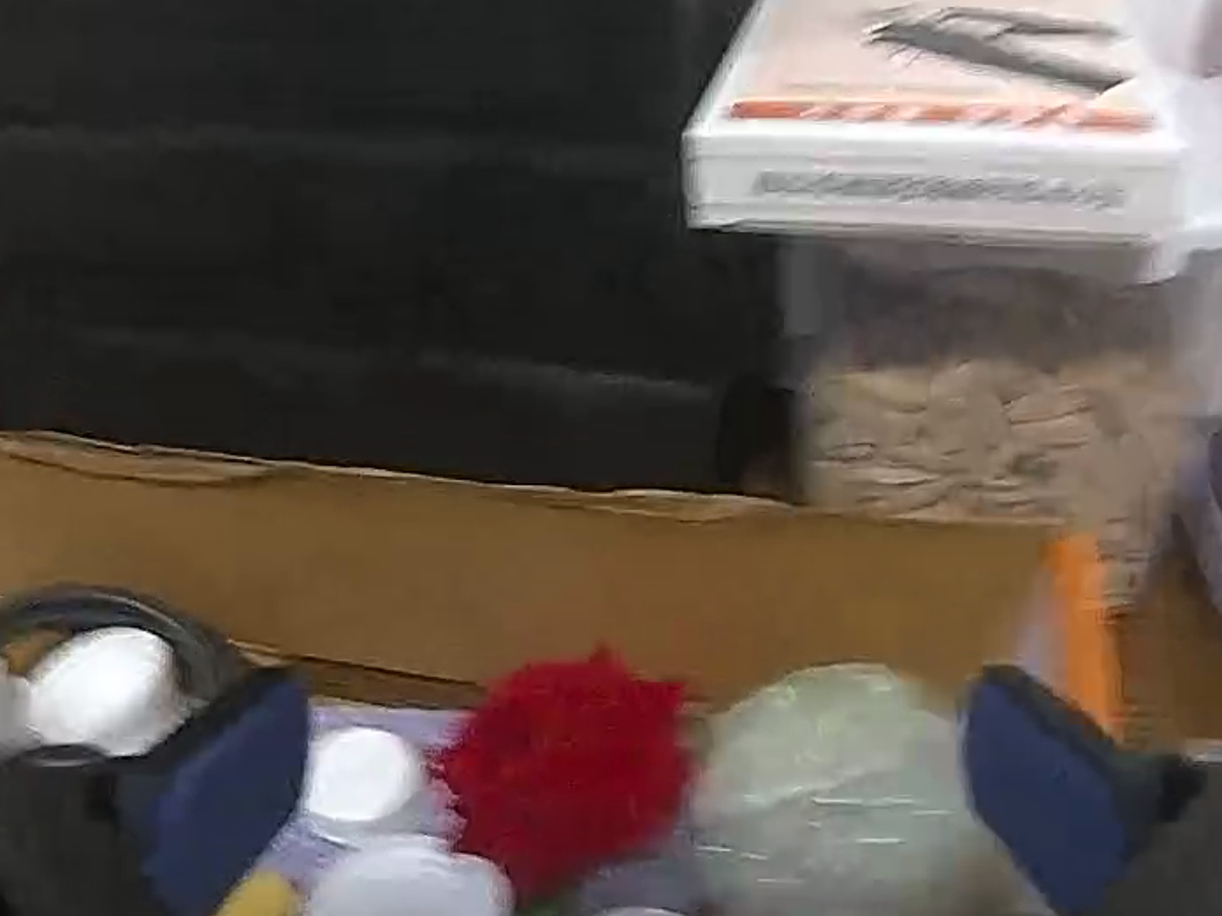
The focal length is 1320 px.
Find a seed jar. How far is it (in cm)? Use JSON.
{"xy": [973, 389], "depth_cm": 30.8}
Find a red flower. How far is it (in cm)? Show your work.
Location: (577, 767)
Edge pixels: (454, 827), (691, 704)
Apparent size = √((691 − 454)² + (827 − 704)²) = 267 px
Real size ≈ 5.5 cm
Depth = focal length × real size ÷ apparent size = 1320 × 5.5 ÷ 267 = 27.2 cm
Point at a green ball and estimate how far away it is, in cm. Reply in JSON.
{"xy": [841, 828], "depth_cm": 22.2}
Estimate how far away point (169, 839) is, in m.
0.097
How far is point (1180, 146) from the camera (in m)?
0.233
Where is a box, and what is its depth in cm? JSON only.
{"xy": [507, 565], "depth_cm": 29.0}
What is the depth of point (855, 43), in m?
0.290
